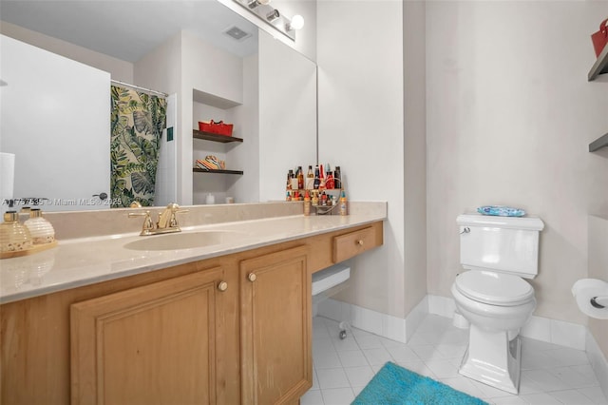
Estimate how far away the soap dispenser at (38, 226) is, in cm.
84.9
